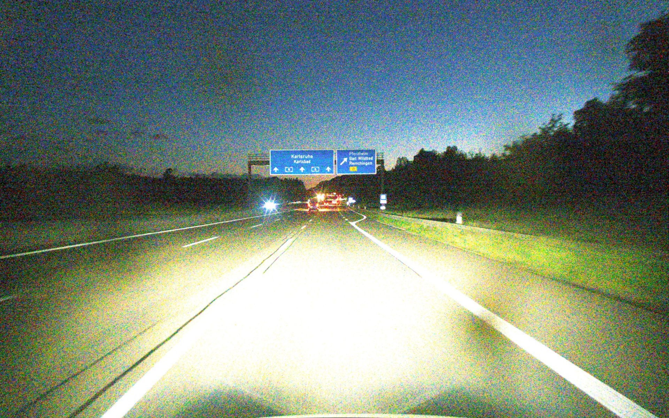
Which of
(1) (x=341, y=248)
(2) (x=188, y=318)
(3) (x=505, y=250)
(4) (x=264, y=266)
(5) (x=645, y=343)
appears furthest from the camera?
(1) (x=341, y=248)

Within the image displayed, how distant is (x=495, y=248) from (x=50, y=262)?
13.1 m

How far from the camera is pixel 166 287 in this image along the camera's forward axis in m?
9.95

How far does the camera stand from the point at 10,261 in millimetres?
13851

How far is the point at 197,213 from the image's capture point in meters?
43.8

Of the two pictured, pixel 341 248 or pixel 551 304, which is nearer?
pixel 551 304

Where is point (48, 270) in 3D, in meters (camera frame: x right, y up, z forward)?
(-6.35, -1.34, 12.28)

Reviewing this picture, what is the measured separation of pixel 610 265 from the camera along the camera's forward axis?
1210 centimetres

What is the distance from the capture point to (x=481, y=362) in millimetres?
5473

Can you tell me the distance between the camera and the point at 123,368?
5.04 meters

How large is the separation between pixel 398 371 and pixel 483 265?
10.0 m

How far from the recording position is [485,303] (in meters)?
8.81

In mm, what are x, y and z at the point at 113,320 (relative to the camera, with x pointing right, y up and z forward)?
(-2846, -1379, 7072)

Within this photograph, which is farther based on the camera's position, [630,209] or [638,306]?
[630,209]

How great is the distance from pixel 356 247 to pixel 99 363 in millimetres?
15128

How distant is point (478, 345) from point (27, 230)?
17403 millimetres

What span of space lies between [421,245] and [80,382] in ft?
58.2

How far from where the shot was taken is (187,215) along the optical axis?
40.6m

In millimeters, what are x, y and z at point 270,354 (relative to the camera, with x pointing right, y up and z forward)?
(-687, -1416, 5599)

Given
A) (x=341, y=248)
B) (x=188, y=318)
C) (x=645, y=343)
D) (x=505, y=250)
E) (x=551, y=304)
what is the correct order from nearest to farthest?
(x=645, y=343), (x=188, y=318), (x=551, y=304), (x=505, y=250), (x=341, y=248)

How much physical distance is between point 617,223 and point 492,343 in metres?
12.0

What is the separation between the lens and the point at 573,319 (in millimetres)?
7636

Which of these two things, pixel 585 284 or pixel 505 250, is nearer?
pixel 585 284
